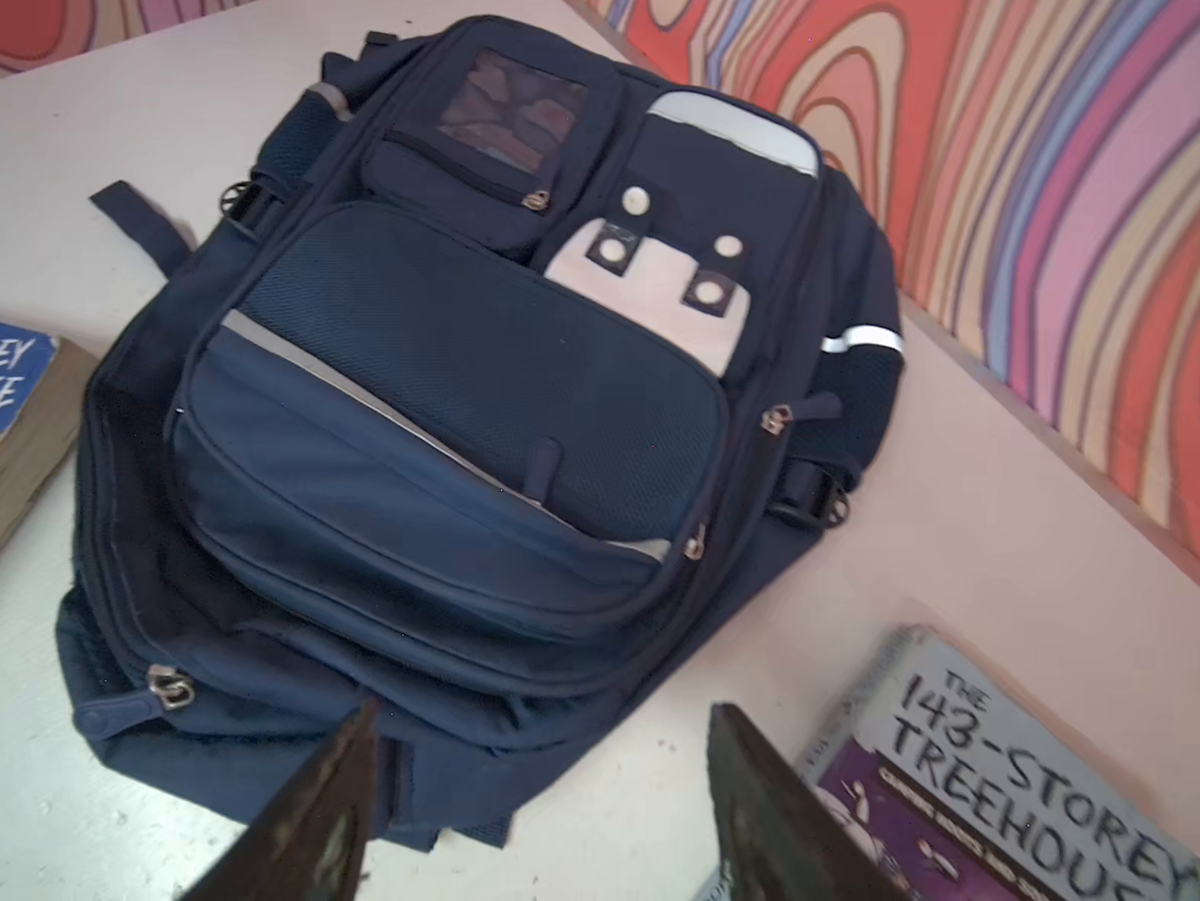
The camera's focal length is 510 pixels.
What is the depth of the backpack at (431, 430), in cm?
26.0
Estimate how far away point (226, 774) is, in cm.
20.0
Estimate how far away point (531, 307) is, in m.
0.281
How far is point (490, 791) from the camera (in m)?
0.216
